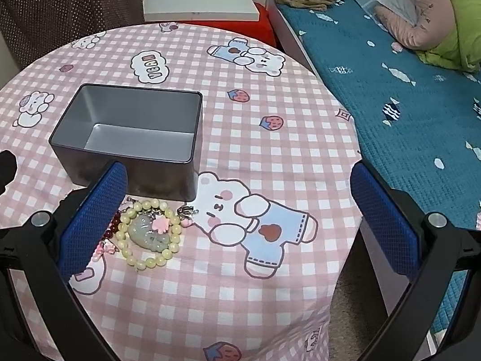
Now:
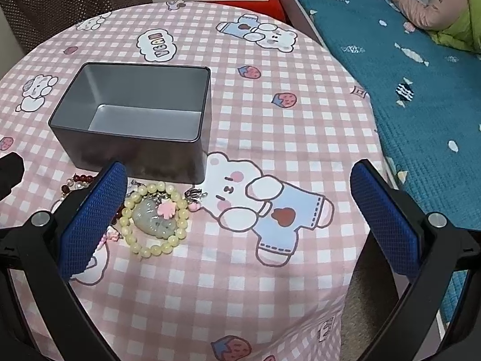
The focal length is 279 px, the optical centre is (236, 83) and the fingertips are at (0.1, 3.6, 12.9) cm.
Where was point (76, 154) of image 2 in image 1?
[74, 171]
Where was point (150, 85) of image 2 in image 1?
[144, 107]
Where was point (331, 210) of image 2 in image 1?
[315, 226]
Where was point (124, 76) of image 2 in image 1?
[120, 98]
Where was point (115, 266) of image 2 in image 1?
[111, 277]
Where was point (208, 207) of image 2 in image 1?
[199, 223]
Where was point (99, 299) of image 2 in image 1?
[97, 308]
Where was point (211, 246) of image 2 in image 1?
[202, 259]
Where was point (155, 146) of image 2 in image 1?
[150, 166]
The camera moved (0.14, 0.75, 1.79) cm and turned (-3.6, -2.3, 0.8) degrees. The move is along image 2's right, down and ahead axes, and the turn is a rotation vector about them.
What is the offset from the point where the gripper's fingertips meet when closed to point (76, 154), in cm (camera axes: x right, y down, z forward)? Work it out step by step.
Match in image 1: (74, 171)
Lens distortion: too large to triangulate
Depth ~ 23.0 cm
Right of the camera ~ -15.5 cm
Down from the camera ~ 6.8 cm
From the fingertips = (right, down, depth) - fingertips = (-15.5, 6.8, 23.0) - (0.1, 3.6, 12.9) = (-15.6, 3.2, 10.1) cm
Between the fingers? no
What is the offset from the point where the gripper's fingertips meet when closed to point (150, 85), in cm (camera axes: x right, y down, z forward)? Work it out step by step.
Match in image 1: (144, 107)
Lens distortion: small
With the camera's turn undone = (144, 107) rotated by (3.6, 2.3, -0.8) degrees = (157, 90)
Parallax in x = 157 - 150 = 7 px, too small to triangulate
Depth ~ 29.3 cm
Right of the camera ~ -9.4 cm
Down from the camera ~ 0.1 cm
From the fingertips = (right, down, depth) - fingertips = (-9.4, 0.1, 29.3) - (0.1, 3.6, 12.9) = (-9.5, -3.5, 16.4) cm
Between the fingers? no
